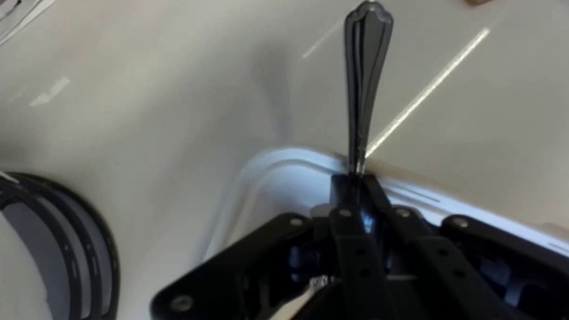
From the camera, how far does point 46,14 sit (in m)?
0.266

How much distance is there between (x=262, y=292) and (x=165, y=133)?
169 millimetres

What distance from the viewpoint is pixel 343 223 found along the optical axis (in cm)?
12.1

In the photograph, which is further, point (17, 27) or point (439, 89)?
point (17, 27)

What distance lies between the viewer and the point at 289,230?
0.115 metres

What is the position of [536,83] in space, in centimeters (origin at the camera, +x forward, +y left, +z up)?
(23.4, -17.0, 5.2)

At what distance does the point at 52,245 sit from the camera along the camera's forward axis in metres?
0.204

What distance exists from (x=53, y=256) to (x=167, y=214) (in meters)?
0.066

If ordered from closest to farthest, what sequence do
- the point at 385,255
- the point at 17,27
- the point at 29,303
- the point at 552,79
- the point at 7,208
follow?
the point at 385,255, the point at 29,303, the point at 7,208, the point at 552,79, the point at 17,27

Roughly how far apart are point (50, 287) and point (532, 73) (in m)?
0.333

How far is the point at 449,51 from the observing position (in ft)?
0.798

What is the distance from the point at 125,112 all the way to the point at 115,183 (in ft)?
0.167

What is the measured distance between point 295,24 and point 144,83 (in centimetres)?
11.7

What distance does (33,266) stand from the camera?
18.9cm

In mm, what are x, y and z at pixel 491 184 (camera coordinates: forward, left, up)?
(223, -133, -16)

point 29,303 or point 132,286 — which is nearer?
point 29,303

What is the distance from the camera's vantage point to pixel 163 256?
0.742 ft

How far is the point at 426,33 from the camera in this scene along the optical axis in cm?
24.7

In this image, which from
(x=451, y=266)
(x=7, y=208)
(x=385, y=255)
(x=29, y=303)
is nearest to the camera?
(x=451, y=266)

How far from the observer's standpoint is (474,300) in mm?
76

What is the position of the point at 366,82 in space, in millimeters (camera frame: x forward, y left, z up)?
(146, -34, 32)

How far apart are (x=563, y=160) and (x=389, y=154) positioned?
0.110 m

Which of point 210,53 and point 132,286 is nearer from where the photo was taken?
point 132,286
